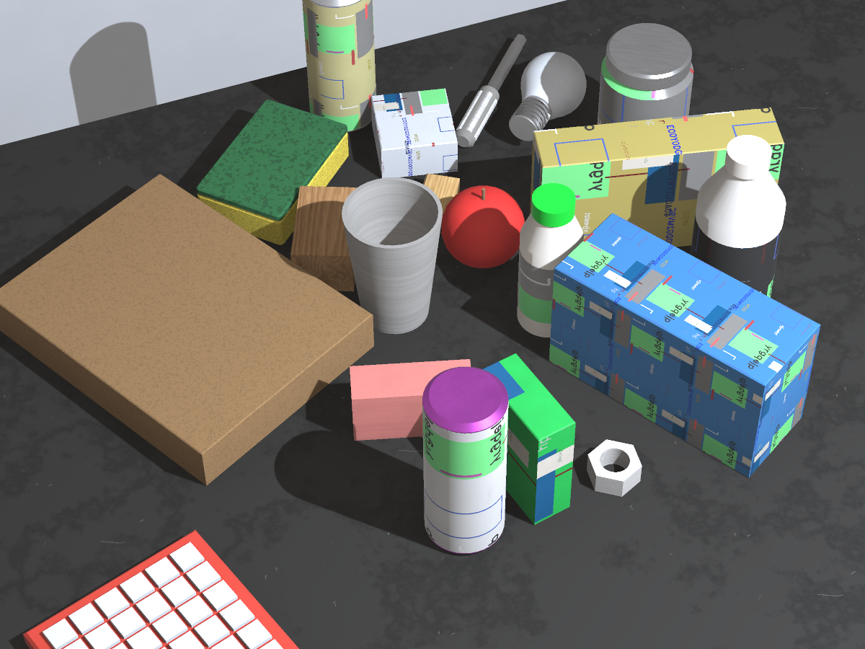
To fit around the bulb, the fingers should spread 0.05 m.
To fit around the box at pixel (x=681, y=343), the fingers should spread 0.12 m.
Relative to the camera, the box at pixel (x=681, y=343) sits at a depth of 1.32 m.
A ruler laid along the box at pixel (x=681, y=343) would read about 0.20 m.
